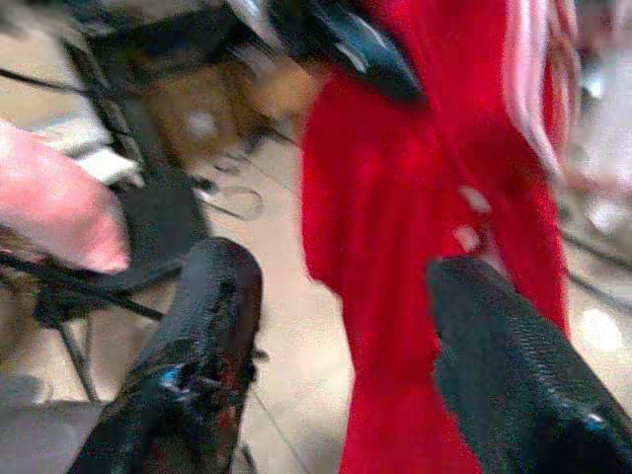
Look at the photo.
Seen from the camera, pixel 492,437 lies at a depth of seven centimetres.
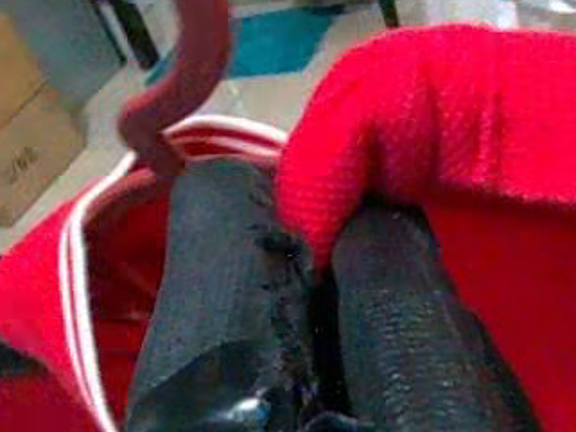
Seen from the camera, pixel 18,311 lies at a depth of sixteen centimetres.
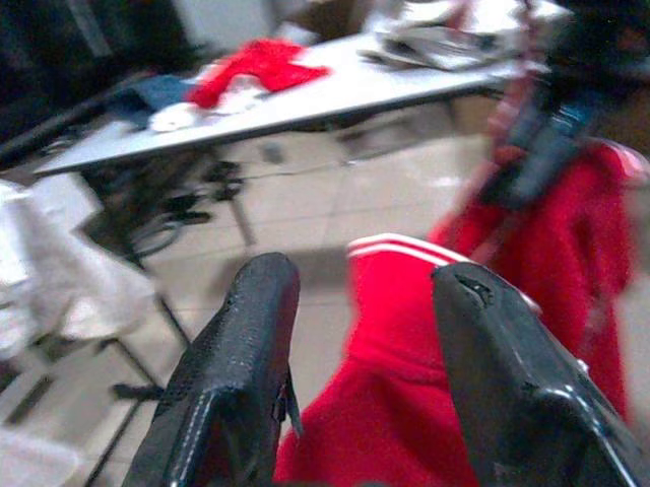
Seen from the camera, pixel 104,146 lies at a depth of ninety-six centimetres.
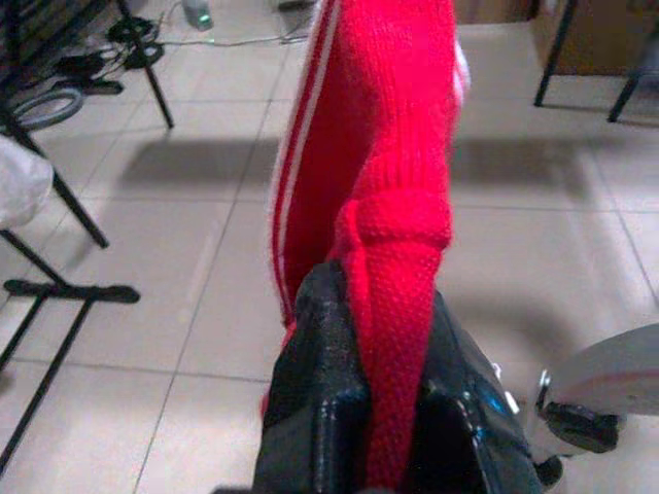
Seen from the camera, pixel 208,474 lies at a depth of eighty-one centimetres.
